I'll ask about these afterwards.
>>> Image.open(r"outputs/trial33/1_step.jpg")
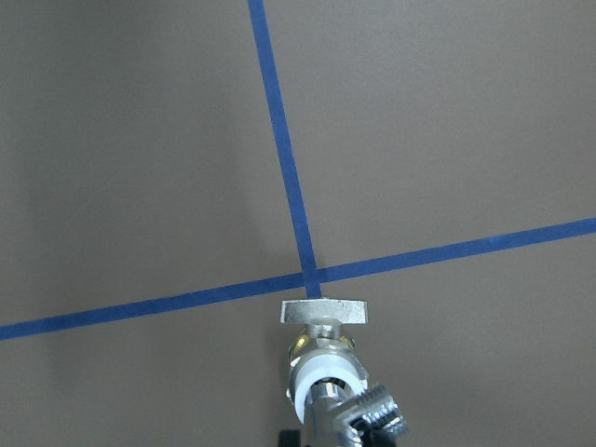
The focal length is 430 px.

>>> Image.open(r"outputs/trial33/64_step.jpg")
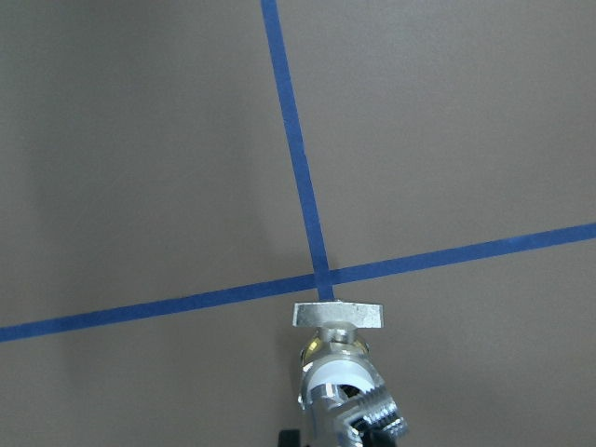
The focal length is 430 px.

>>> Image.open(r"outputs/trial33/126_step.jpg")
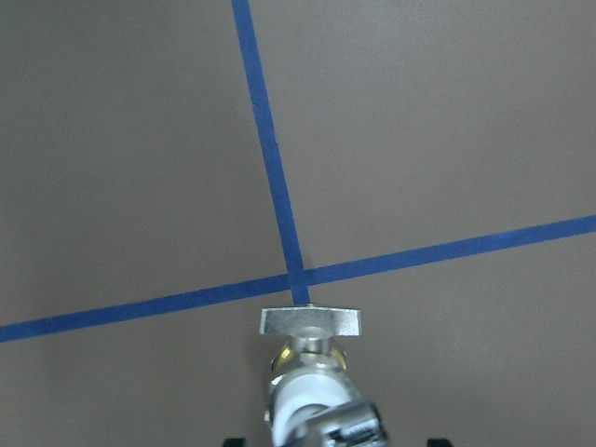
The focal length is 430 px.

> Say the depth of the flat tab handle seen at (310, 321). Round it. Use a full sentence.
Looking through the camera, the flat tab handle seen at (310, 321) is about 21 centimeters away.
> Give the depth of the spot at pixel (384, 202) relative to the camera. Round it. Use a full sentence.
In this image, the depth of the spot at pixel (384, 202) is roughly 26 centimeters.
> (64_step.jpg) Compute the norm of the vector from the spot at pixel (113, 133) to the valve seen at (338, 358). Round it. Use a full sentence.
Measured in 3D, the distance from the spot at pixel (113, 133) to the valve seen at (338, 358) is 21 centimeters.
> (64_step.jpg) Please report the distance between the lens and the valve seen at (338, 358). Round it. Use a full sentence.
Measured from the camera, the valve seen at (338, 358) is 21 centimeters away.
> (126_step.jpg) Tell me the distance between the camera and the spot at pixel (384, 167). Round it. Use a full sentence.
The spot at pixel (384, 167) has a depth from the camera of 26 centimeters.
